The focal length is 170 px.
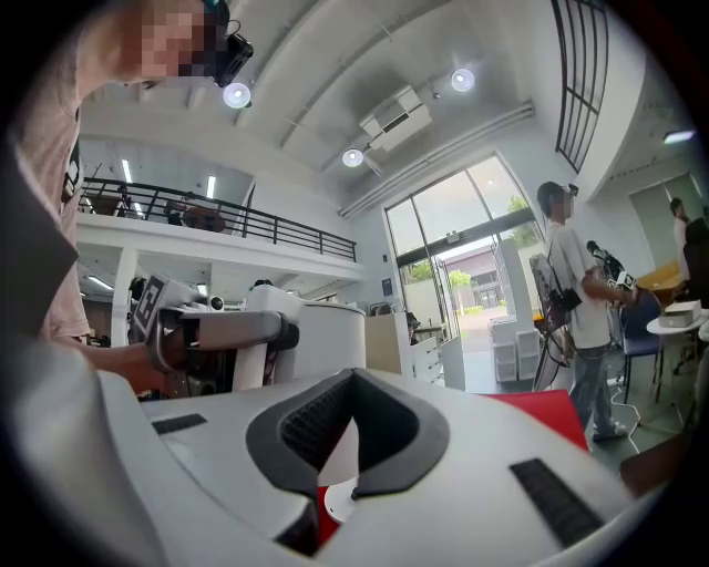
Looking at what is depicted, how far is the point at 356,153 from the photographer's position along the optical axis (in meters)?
3.115

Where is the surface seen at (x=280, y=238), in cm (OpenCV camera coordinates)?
(-159.4, -94.9, 344.0)

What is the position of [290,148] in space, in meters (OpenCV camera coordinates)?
(-1.550, -3.286, 3.354)

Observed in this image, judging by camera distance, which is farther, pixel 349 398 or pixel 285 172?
pixel 285 172

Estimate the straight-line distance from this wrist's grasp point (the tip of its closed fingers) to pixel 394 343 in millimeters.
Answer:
1523

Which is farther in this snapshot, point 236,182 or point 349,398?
point 236,182

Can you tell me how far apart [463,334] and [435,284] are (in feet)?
4.071

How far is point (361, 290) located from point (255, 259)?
2.621 metres

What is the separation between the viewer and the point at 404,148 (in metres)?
3.290

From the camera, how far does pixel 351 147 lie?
332.2cm

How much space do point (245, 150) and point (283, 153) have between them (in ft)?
3.202

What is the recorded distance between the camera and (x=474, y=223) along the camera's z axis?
2806mm

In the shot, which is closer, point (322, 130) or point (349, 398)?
point (349, 398)

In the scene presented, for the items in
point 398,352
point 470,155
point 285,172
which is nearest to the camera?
point 398,352

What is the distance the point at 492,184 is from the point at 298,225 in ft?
13.801

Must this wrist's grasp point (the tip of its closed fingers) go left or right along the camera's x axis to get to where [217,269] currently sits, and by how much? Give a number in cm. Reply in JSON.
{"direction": "left", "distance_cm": 266.3}

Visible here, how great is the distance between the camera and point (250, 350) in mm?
117

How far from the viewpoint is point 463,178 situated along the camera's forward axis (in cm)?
289.6

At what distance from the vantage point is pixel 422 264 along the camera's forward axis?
3.648 metres

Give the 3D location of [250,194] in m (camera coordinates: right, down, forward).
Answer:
(-2.398, -2.048, 3.296)

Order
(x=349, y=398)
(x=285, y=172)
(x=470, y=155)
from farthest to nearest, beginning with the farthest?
(x=285, y=172), (x=470, y=155), (x=349, y=398)

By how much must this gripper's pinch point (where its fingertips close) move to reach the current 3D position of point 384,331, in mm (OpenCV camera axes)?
(307, 426, 1451)

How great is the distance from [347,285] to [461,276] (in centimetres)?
286.8

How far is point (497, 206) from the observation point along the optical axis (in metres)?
2.434

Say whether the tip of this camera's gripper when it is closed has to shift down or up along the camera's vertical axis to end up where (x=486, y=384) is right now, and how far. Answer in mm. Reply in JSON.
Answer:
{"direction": "down", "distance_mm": 1348}

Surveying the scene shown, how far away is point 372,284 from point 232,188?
14.676ft

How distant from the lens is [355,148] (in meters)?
3.071
